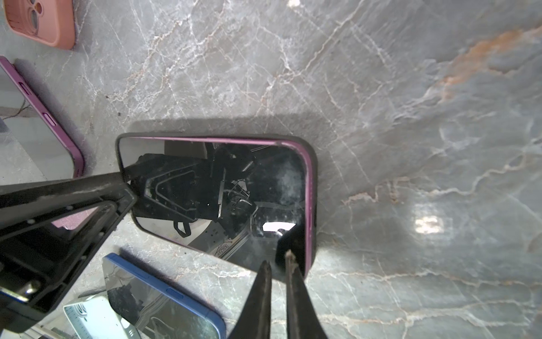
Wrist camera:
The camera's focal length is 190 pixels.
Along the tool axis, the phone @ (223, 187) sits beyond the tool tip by 31 mm.
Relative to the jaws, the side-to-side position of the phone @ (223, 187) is 30 mm left.
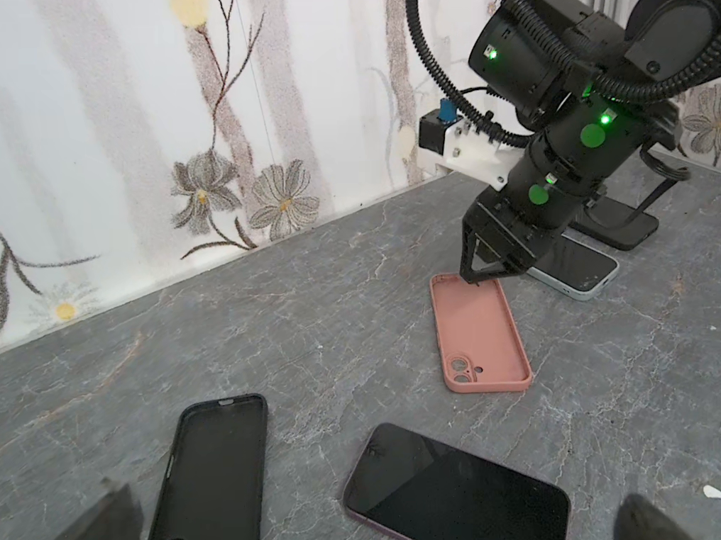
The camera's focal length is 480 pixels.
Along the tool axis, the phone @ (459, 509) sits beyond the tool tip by 151 mm.
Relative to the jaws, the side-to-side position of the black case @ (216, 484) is 118 mm left.
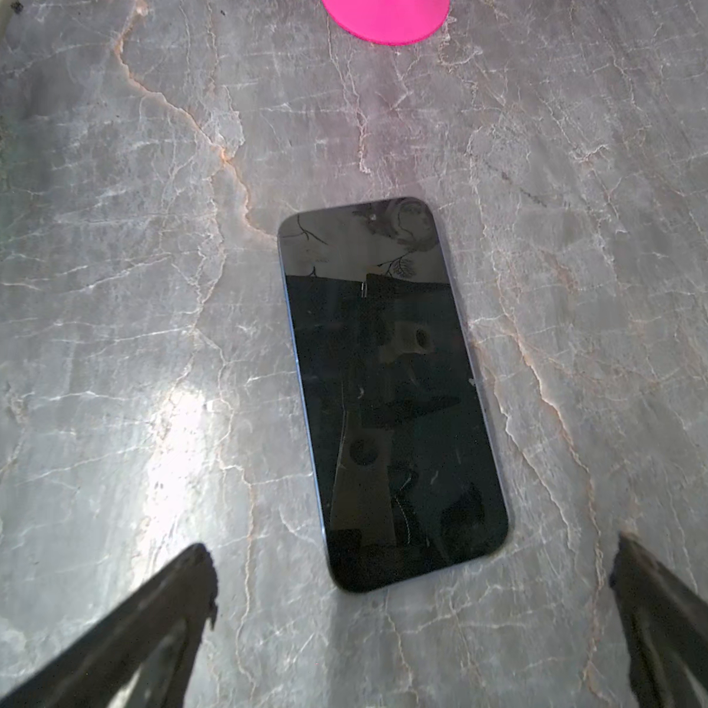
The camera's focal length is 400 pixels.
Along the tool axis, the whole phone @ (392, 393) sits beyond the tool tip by 81 mm.
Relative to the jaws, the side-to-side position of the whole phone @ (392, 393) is 5 mm left.
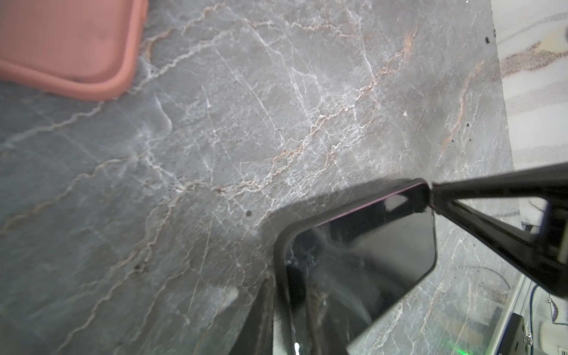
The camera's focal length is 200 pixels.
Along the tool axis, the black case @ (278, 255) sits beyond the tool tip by 11 mm.
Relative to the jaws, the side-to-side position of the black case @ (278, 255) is 5 mm left.
